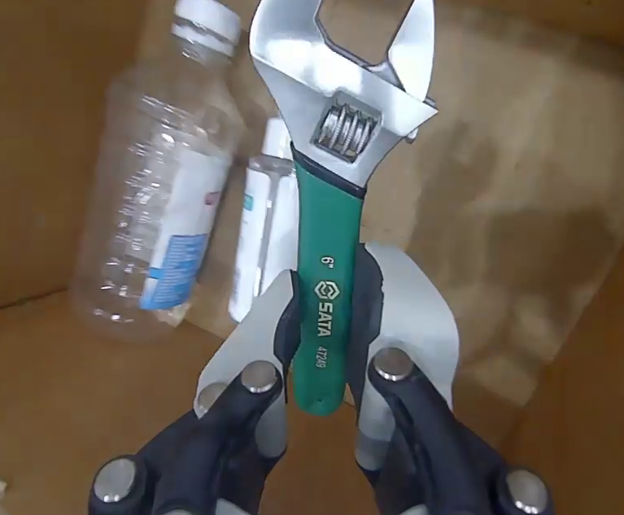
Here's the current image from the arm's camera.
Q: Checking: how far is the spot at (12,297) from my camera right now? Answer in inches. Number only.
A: 9.0
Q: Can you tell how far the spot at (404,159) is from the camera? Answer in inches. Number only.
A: 7.9
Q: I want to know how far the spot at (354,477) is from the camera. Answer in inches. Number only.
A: 7.2
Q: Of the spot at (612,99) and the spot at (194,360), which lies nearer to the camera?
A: spot at (612,99)
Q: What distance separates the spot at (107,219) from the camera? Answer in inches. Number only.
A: 8.7
